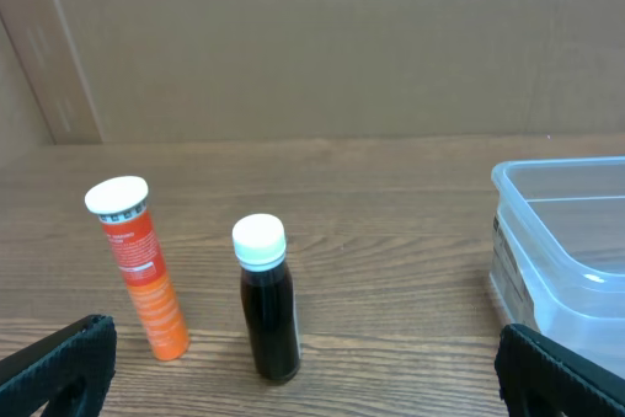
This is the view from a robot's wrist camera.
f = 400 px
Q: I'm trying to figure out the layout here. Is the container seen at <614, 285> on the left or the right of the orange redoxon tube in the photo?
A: Right.
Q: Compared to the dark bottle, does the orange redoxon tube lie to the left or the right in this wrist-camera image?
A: Left.
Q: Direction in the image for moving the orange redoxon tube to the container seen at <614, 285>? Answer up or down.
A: Down.
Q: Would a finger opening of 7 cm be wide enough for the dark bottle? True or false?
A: True.
